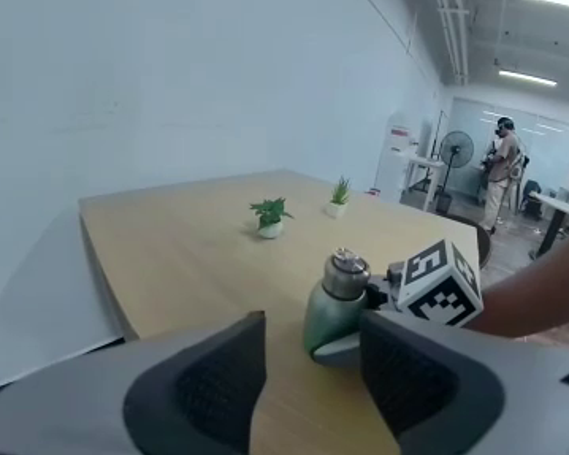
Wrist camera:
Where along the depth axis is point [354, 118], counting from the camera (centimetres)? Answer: Close to 188.3cm.
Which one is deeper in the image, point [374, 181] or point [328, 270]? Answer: Farther: point [374, 181]
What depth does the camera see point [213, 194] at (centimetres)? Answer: It's about 86.1cm away.
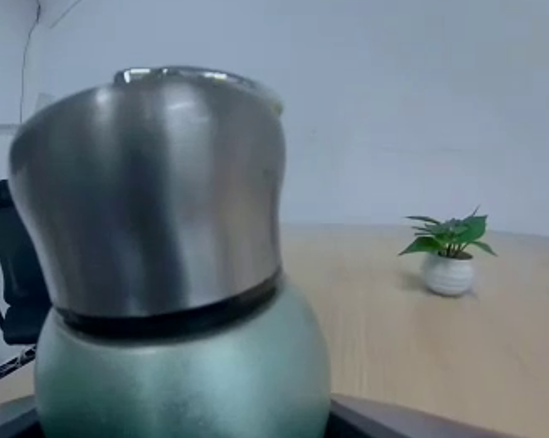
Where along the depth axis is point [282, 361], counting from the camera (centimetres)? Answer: Close to 7.0cm.
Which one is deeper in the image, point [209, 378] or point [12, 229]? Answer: Farther: point [12, 229]
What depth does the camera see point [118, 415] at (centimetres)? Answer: It's about 4.3cm away.
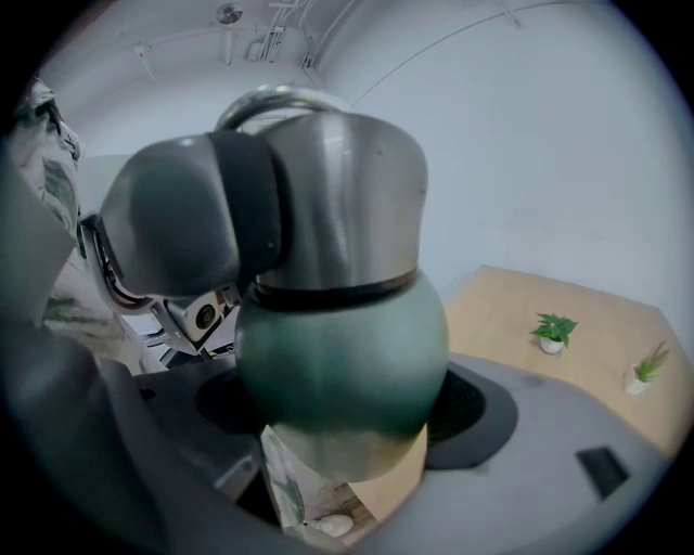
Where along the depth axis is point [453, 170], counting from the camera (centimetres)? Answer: Close to 77.8cm.
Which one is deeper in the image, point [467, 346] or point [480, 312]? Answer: Farther: point [480, 312]
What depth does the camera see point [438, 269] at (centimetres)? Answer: It's about 110.0cm away.
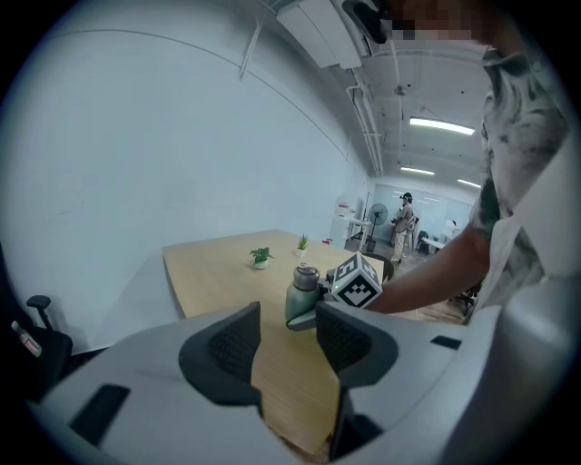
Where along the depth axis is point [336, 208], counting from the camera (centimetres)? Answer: Close to 287.1cm.
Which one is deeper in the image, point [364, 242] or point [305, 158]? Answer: Farther: point [364, 242]
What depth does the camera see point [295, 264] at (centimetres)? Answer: It's about 70.0cm away.
